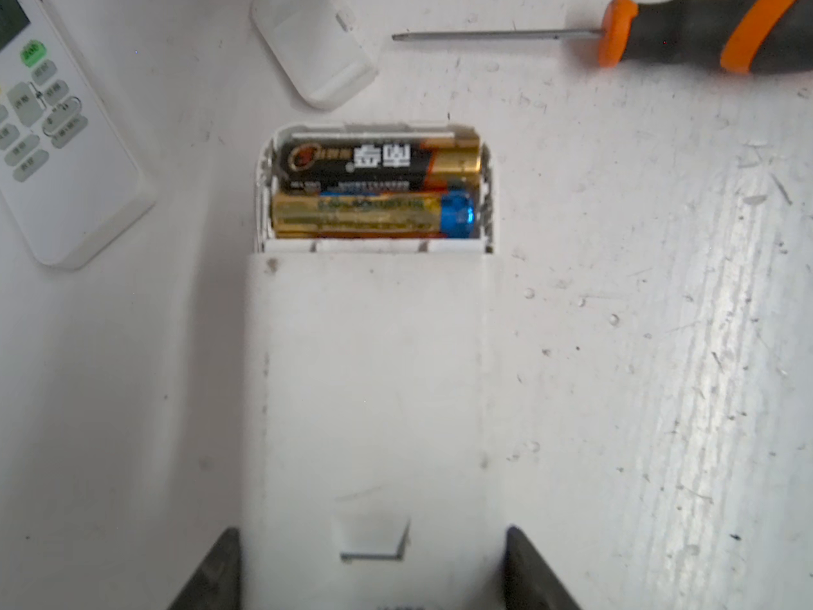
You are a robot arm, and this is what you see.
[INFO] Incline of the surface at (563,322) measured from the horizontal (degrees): 0
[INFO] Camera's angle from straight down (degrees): 6
